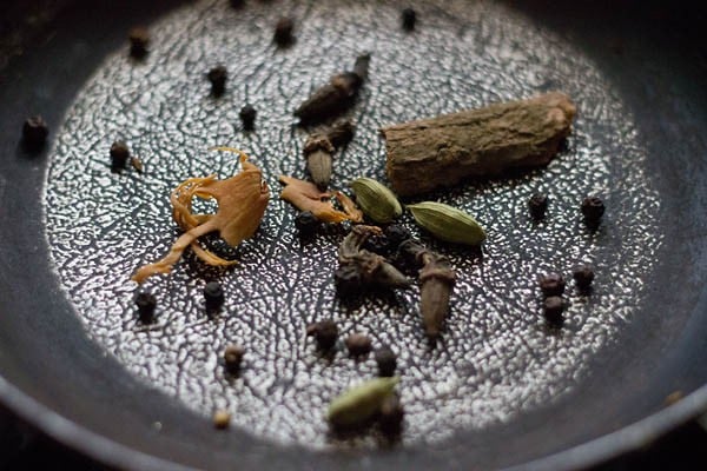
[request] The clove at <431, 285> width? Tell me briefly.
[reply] The real-world width of the clove at <431, 285> is close to 0.6 cm.
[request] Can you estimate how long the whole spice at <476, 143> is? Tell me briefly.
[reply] Measured end to end, the whole spice at <476, 143> is approximately 3.7 cm.
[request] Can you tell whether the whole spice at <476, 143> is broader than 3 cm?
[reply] No.
